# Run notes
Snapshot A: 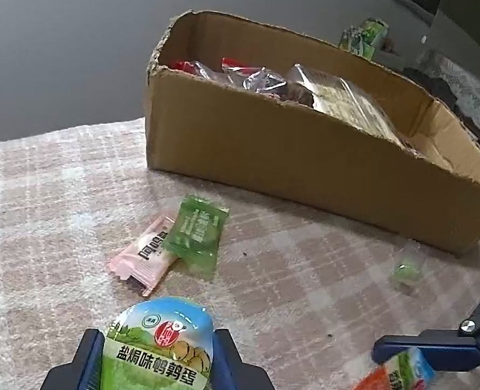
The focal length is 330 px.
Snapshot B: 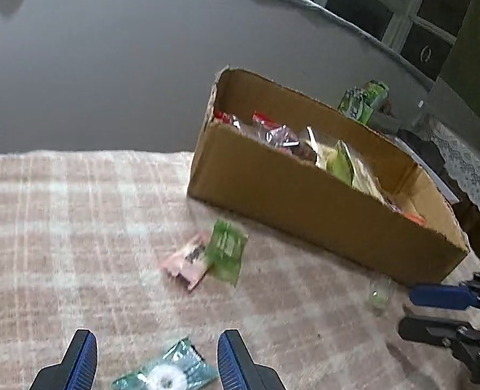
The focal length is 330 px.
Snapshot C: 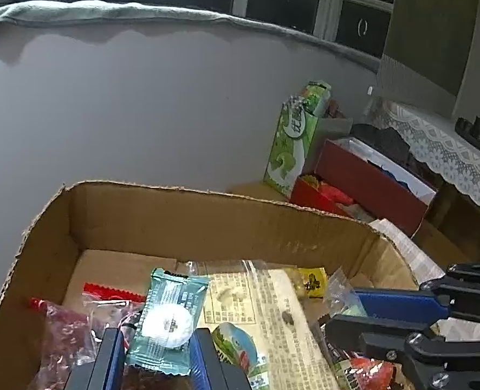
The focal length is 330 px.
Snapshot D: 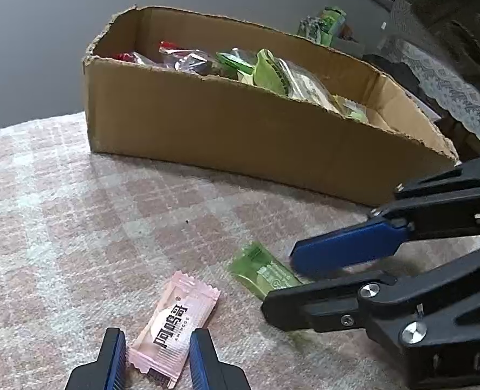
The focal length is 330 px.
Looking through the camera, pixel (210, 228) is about 0.17 meters away.
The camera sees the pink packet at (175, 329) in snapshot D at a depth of 0.12 meters.
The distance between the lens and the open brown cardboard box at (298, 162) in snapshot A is 0.18 meters.
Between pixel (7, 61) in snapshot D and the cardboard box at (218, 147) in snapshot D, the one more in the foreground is the cardboard box at (218, 147) in snapshot D.
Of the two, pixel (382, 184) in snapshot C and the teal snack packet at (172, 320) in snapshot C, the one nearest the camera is the teal snack packet at (172, 320) in snapshot C.
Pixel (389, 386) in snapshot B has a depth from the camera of 0.18 meters.
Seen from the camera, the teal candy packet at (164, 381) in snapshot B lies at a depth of 0.13 meters.
